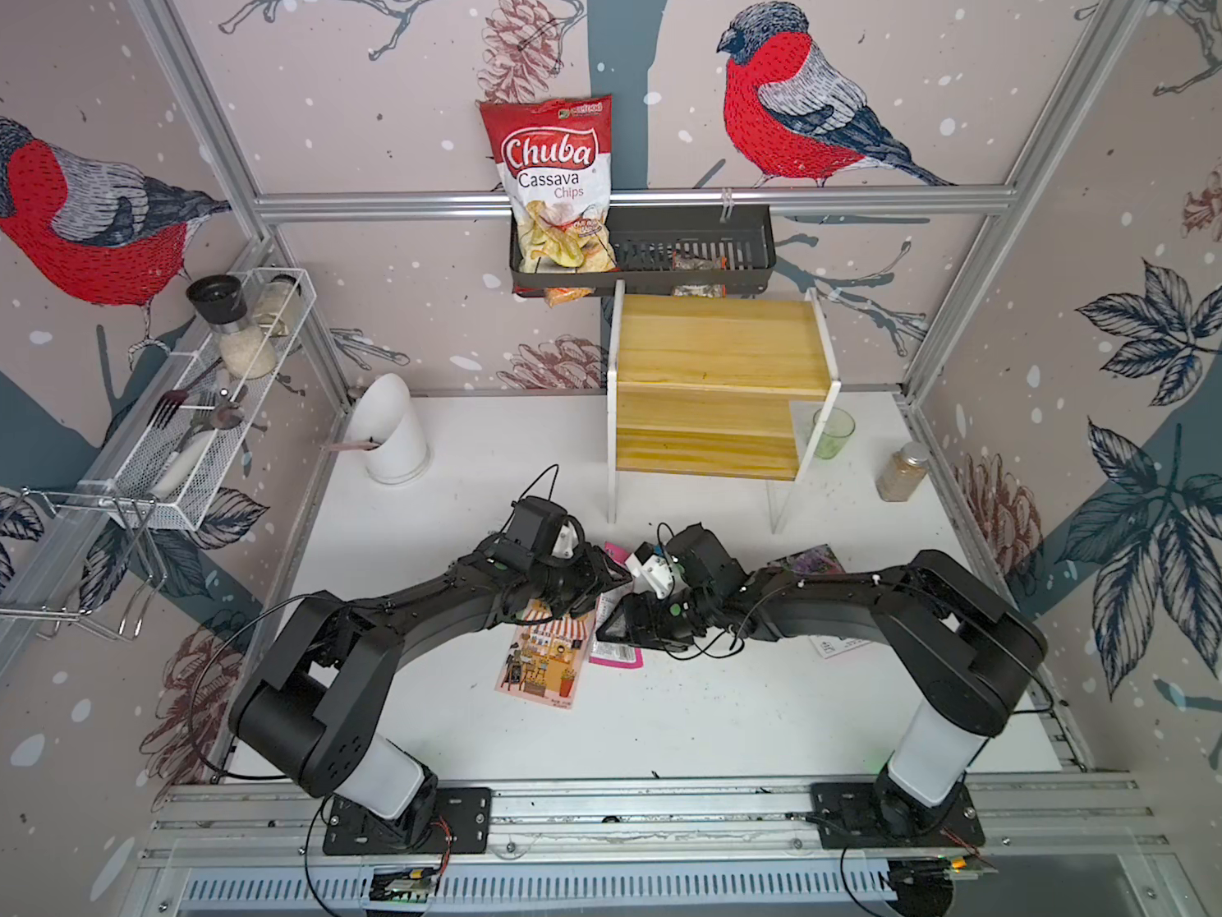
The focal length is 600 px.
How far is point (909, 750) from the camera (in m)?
0.60
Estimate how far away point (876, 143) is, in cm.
91.8
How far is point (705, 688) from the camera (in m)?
0.85
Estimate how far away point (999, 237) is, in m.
0.98
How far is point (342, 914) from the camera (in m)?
0.69
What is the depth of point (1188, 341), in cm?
68.8
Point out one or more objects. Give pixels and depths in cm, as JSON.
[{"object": "aluminium base rail", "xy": [581, 843], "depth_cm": 73.6}, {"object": "metal spoon", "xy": [227, 416], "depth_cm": 71.9}, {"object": "red Chuba chips bag", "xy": [553, 155], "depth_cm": 83.0}, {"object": "brown spice jar", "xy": [903, 472], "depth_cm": 99.9}, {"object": "metal fork", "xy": [169, 405], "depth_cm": 71.7}, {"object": "black lid shaker jar", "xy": [244, 344], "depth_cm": 79.3}]
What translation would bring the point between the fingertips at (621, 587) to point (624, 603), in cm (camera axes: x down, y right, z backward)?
0.5, 0.2, 7.0
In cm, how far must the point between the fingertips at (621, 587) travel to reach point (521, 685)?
20.0
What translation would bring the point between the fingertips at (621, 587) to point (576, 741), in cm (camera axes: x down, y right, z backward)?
20.2, -6.4, 4.8
